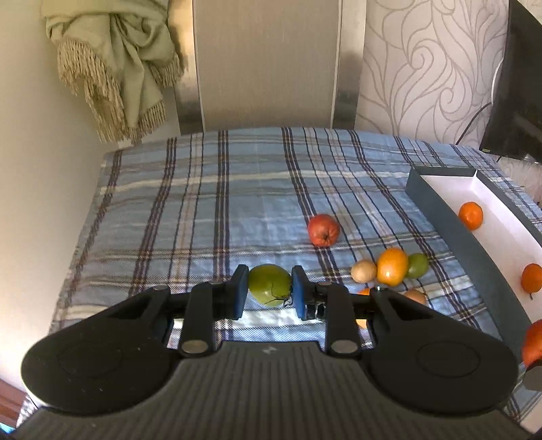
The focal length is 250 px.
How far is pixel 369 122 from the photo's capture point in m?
0.591

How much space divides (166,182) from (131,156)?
0.326 ft

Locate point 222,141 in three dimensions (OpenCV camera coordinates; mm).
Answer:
(-77, -115, 394)

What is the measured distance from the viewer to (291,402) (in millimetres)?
43

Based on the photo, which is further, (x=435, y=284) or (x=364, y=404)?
(x=435, y=284)

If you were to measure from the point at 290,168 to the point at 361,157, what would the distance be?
135mm

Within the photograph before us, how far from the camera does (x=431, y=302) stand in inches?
8.04

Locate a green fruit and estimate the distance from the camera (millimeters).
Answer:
[269,284], 136 millimeters

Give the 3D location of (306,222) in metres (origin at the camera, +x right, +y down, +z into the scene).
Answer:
(0.041, 0.011, 0.294)

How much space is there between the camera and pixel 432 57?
46.3 centimetres

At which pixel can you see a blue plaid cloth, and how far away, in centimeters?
[210, 210], 30.8 centimeters

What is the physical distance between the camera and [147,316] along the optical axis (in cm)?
7.1

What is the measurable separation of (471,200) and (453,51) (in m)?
0.458

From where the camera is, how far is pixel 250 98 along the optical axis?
49.0cm

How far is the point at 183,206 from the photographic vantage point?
12.29 inches

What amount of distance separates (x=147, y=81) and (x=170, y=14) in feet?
0.503

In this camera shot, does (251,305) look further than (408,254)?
No

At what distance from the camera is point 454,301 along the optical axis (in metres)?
0.201

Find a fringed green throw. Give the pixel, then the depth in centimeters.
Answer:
[115,68], 27.4 centimeters

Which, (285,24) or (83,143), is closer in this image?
(83,143)
